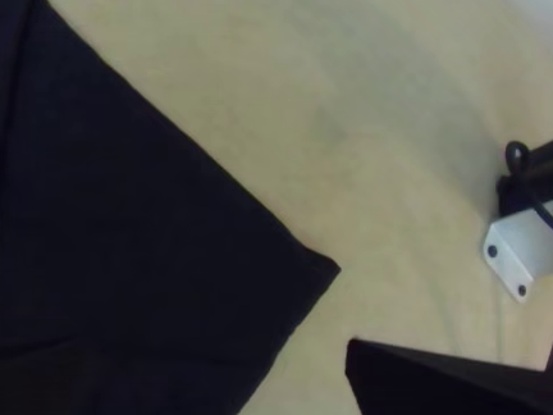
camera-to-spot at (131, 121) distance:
185mm
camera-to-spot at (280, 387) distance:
181mm
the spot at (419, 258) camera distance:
232mm
